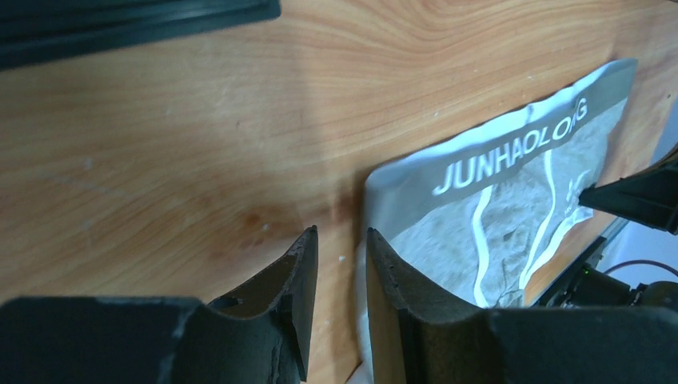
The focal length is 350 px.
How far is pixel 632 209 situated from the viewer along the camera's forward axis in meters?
0.361

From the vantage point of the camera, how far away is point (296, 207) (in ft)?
0.477

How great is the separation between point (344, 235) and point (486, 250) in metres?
0.145

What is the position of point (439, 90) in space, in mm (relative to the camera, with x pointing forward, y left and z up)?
(175, -48, 54)

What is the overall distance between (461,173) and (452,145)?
21 mm

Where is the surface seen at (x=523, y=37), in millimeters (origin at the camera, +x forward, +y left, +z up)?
(206, -107, 95)

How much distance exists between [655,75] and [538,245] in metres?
0.281

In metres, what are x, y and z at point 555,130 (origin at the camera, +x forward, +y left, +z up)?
(0.271, -0.166, 0.051)

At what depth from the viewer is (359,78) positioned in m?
0.141

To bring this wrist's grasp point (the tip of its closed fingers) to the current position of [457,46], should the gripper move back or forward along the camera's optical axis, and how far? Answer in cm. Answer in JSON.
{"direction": "forward", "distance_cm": 2.2}

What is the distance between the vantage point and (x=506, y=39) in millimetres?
196

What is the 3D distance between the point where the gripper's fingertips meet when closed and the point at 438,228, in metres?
0.087

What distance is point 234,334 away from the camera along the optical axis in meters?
0.043

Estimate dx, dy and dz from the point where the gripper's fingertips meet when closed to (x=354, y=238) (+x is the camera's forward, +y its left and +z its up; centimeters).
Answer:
(2.7, -0.6, -0.4)

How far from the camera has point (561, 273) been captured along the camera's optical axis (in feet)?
1.599

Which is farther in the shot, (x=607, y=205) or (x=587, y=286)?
(x=587, y=286)

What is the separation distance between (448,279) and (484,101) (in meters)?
0.121

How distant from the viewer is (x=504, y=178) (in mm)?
245

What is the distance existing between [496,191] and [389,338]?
196 millimetres

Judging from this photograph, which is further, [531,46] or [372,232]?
[531,46]

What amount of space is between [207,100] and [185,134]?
0.012m

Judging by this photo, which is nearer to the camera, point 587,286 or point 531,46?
point 531,46

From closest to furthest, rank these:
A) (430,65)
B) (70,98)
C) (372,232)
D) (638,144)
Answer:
1. (70,98)
2. (372,232)
3. (430,65)
4. (638,144)

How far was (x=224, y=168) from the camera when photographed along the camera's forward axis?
0.119 metres

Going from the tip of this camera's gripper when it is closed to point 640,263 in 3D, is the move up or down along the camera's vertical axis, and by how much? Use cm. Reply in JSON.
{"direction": "down", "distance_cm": 12.4}

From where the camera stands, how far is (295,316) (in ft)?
0.245

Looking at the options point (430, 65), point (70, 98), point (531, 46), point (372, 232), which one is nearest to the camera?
point (70, 98)
